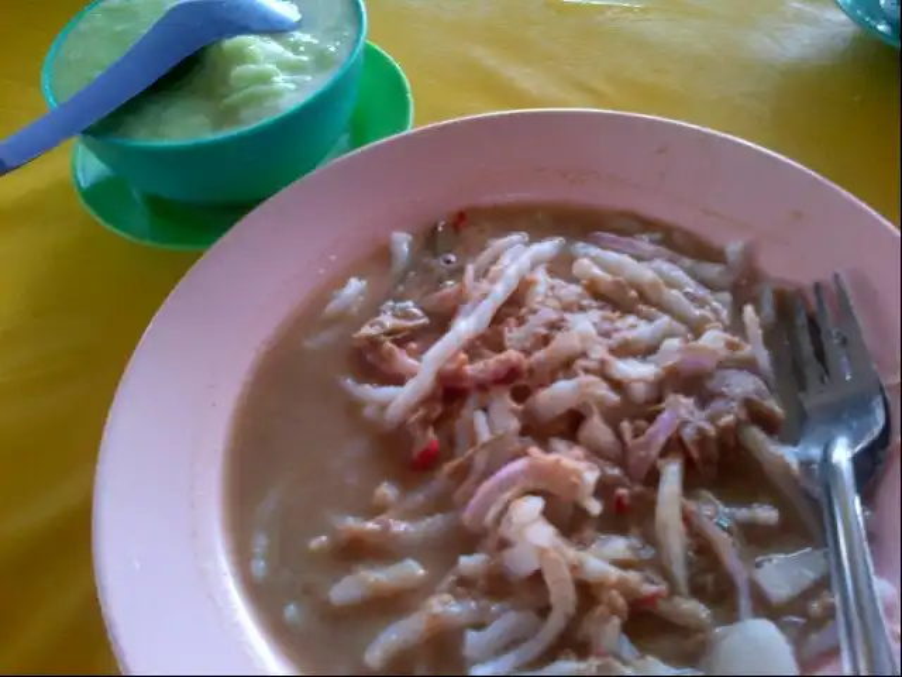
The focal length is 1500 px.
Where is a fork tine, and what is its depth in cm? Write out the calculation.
Position in the image: (781, 361)
Opposite edges: (767, 282), (795, 442)
Span in pixels = √((795 - 767)² + (442 - 282)²) = 162 px
Physical span ≈ 4.1 cm
Distance from the camera = focal length × physical span / span in pixels = 1500 × 4.1 / 162 = 38.0 cm
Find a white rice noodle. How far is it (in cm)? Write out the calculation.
Position in the image: (467, 330)
Opposite edges: (386, 422), (558, 239)
Span in pixels = √((558 - 386)² + (422 - 239)²) = 251 px
Physical span ≈ 6.7 cm
Distance from the camera = focal length × physical span / span in pixels = 1500 × 6.7 / 251 = 40.0 cm
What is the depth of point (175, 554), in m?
0.360
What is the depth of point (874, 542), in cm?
34.9
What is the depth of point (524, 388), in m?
0.392
